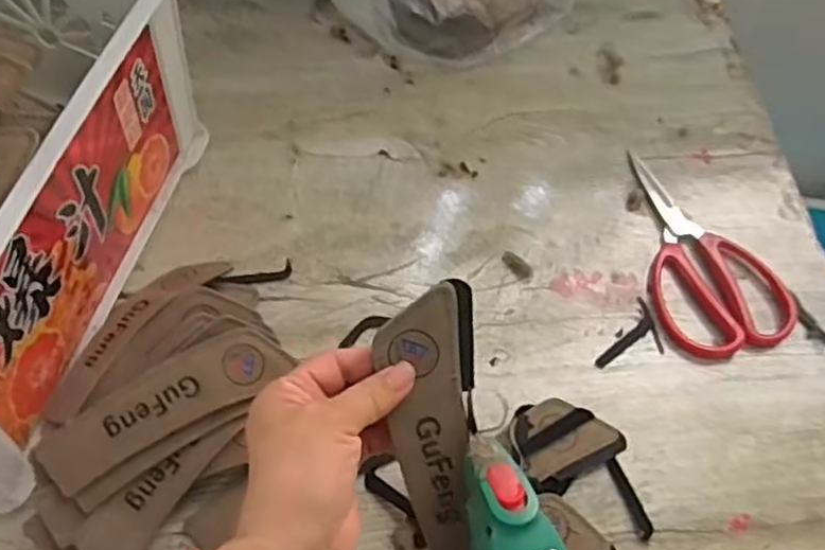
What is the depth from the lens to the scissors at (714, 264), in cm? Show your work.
Edge pixels: (630, 168), (798, 309)
Real span across the line of sight ≈ 16.6 cm
Span in the image = √((798 − 630)² + (309 − 168)²) = 219 px
Focal length ≈ 730 px
Distance from the camera = focal length × real span / span in the image = 730 × 16.6 / 219 = 55.3 cm
